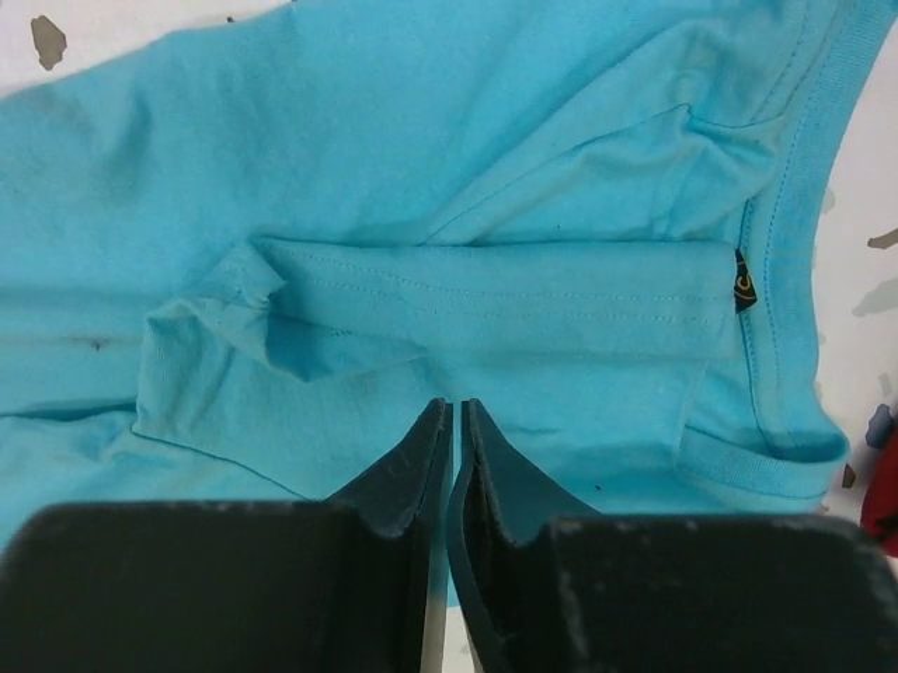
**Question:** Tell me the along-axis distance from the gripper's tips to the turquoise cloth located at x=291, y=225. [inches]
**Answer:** 2.1 in

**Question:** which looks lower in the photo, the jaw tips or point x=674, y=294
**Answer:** The jaw tips

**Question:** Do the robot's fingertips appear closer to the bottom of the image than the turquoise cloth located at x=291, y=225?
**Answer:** Yes

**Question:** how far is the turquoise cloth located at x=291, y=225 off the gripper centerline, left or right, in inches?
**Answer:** Left 2.0 in

